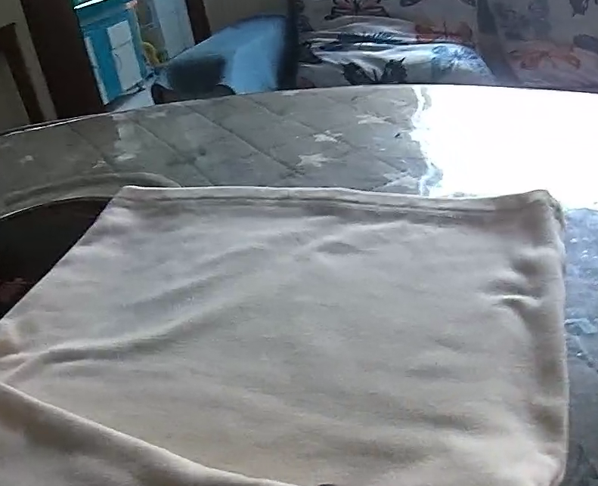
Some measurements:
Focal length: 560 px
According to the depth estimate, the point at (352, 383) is 0.212 m from the camera.
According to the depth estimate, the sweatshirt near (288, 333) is 0.243 m from the camera.
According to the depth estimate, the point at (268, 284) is 0.277 m from the camera.
